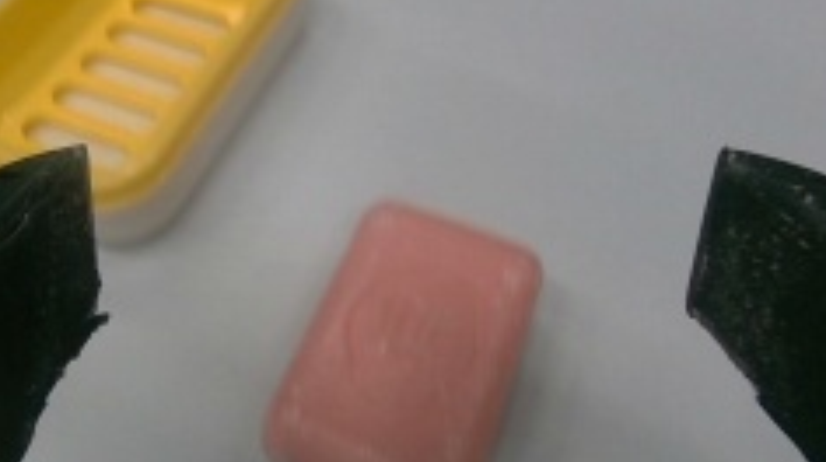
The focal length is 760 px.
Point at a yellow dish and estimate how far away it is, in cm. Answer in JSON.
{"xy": [110, 54], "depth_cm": 28.3}
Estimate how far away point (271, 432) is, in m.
0.182
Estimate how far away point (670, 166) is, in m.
0.257
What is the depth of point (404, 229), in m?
0.209
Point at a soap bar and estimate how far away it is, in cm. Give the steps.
Position in the image: (407, 358)
Opposite edges: (313, 317), (505, 403)
Size in the image = sqrt((505 - 313)**2 + (403 - 317)**2) = 210 px
Actual size ~ 5.1 cm
Depth = focal length * actual size / size in the image = 760 * 5.1 / 210 = 18.5 cm
